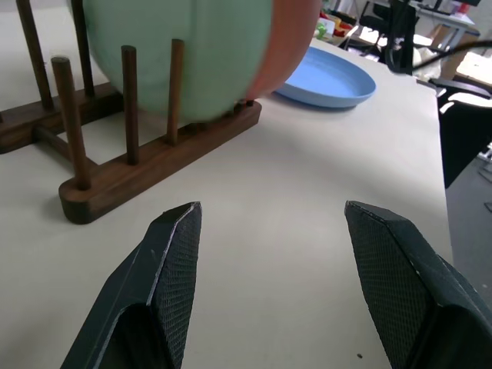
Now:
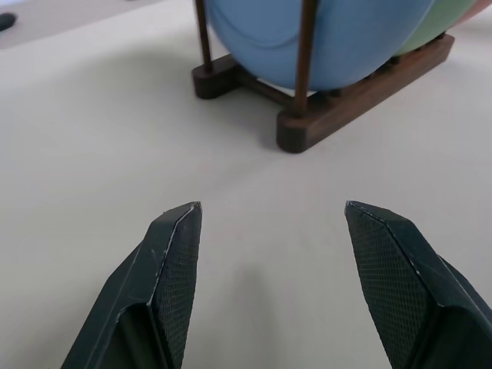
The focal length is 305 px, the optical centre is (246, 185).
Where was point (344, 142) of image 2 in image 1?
[138, 210]
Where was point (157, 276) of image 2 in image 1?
on the gripper
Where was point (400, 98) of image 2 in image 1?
[206, 160]
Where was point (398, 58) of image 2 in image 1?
[205, 124]
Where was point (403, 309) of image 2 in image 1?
on the gripper
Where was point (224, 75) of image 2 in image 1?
[19, 130]
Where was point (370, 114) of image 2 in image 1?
[173, 177]
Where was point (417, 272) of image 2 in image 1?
on the gripper
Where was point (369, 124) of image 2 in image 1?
[168, 189]
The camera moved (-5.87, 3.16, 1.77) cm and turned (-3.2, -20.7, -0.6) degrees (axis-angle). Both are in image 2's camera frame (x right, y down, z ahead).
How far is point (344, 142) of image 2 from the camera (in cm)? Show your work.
In image 1: (138, 210)
Lens distortion: small
Corrected for the turn = (138, 210) rotated by (3.2, 20.7, 0.6) degrees = (252, 191)
Disparity in x = 252 − 344 = -92 px
Pixels from centre = 252 − 246 = 6 px
Depth = (focal length × move right − pixels from centre × move ahead) ÷ disparity = (305 × (-5.87) − 6 × 1.77) ÷ (-92) = (-1790.35 − 10.62) ÷ (-92) = -1800.97 ÷ (-92) = 19.6 cm
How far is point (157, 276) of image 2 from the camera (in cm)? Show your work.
In image 1: it moves with the camera, so can't triangulate
Depth by eye ≈ 6.3 cm
